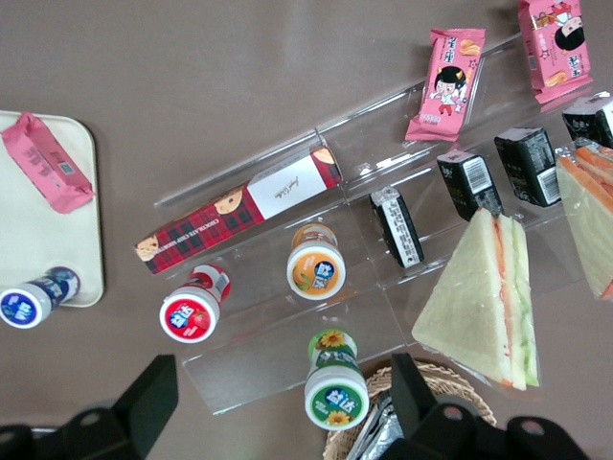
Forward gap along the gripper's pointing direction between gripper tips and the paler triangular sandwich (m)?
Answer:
0.141
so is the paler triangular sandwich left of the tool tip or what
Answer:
nope
